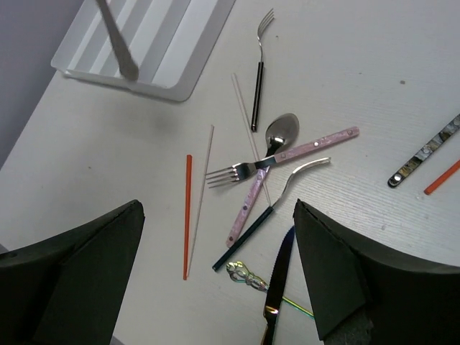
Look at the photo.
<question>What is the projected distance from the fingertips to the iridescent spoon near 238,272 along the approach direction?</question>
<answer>5.5 cm</answer>
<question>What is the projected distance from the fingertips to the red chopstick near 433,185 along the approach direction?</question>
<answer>11.6 cm</answer>
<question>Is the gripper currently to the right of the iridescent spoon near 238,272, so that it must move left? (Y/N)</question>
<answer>N</answer>
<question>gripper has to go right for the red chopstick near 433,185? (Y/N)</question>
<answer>Y</answer>
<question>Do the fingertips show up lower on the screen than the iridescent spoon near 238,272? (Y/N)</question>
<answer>N</answer>
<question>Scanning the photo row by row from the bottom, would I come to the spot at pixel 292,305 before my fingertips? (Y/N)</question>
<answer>Y</answer>
